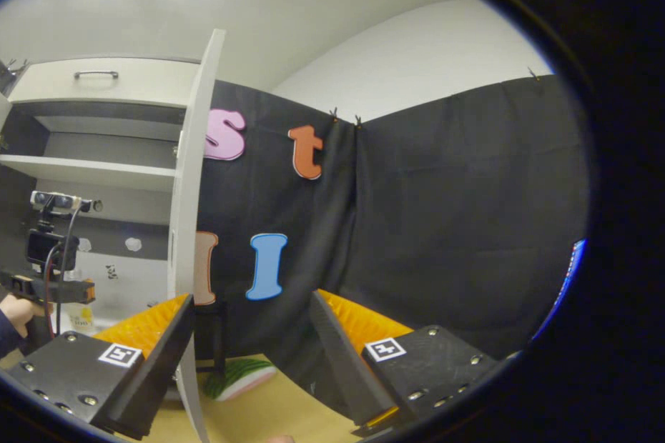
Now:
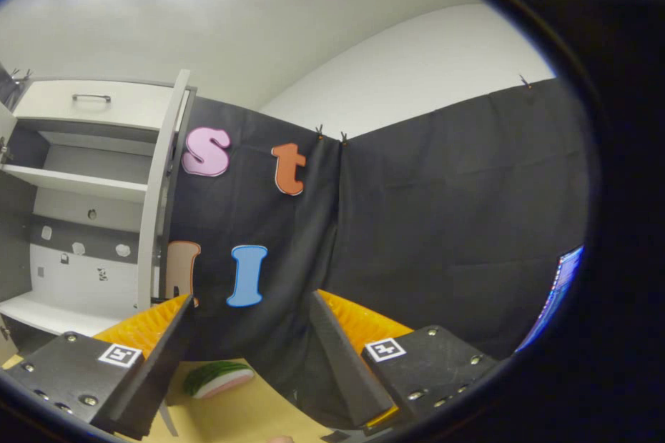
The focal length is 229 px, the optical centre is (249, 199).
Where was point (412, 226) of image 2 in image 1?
[435, 212]
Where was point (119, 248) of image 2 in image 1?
[129, 242]
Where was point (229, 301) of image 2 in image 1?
[248, 294]
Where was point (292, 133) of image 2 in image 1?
[307, 115]
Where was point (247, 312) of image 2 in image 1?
[267, 305]
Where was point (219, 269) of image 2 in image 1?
[238, 260]
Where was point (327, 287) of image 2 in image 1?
[346, 277]
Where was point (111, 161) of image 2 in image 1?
[117, 147]
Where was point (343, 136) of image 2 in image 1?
[358, 120]
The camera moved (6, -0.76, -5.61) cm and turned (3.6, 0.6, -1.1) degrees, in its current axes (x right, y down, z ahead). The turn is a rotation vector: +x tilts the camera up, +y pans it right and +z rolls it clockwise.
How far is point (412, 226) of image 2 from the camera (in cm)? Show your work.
In image 1: (435, 212)
Lens distortion: too large to triangulate
Estimated depth ≈ 68.9 cm
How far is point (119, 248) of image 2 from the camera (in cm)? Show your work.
In image 1: (129, 242)
Lens distortion: too large to triangulate
Estimated depth ≈ 62.2 cm
